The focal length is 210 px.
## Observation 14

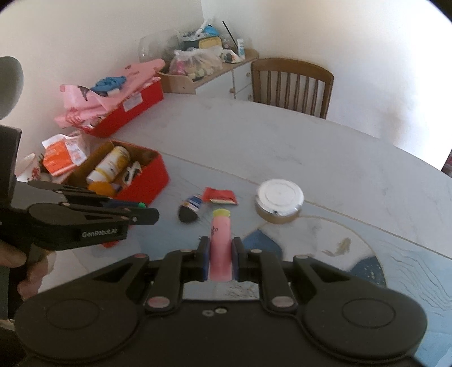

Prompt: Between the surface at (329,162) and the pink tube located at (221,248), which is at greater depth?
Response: the surface at (329,162)

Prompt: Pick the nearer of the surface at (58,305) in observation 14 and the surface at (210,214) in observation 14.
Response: the surface at (58,305) in observation 14

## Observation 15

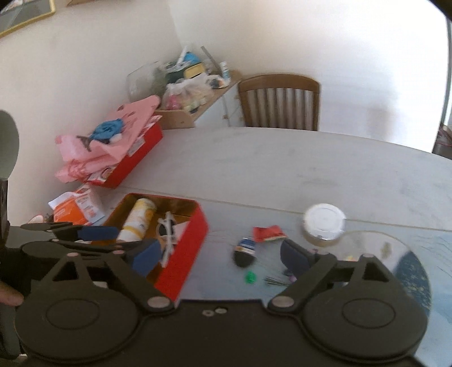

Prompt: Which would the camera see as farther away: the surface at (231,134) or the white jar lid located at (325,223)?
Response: the surface at (231,134)

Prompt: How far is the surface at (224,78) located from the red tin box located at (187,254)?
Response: 92.7 cm

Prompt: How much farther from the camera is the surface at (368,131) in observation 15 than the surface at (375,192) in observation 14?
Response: 68.1 cm

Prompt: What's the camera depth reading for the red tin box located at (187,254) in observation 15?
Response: 32.0 cm

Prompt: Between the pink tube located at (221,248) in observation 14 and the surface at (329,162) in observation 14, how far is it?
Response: 35.4 cm

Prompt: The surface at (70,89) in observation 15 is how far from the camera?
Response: 52.9 cm

